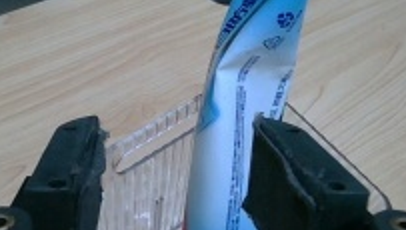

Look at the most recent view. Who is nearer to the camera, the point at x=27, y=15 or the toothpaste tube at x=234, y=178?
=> the toothpaste tube at x=234, y=178
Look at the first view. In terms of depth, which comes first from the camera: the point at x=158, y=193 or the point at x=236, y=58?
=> the point at x=236, y=58
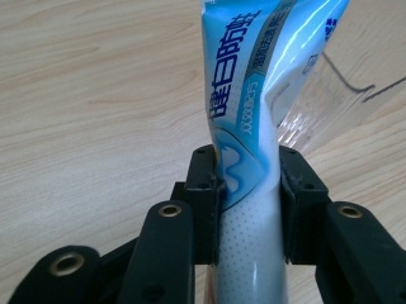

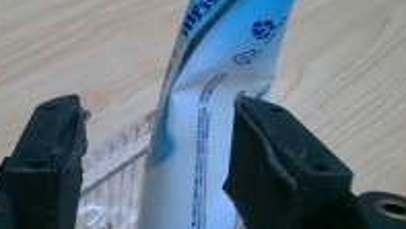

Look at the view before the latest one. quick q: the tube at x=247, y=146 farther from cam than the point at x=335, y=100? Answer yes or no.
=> no
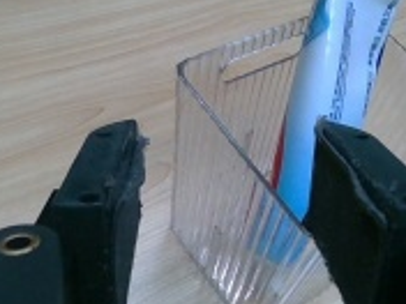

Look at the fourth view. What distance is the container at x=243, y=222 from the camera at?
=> 20.4 centimetres
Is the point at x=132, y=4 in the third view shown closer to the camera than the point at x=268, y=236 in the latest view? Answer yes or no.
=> no
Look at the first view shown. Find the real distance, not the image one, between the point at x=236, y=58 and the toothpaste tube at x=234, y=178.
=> 5.1 centimetres
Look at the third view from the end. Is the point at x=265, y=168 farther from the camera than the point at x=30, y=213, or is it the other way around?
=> the point at x=30, y=213
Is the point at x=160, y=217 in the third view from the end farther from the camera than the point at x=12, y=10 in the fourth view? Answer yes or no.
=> no
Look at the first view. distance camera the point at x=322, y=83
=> 39.8 centimetres
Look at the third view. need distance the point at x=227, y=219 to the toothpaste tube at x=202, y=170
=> 2.3 centimetres
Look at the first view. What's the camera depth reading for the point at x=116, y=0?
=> 43.6 centimetres
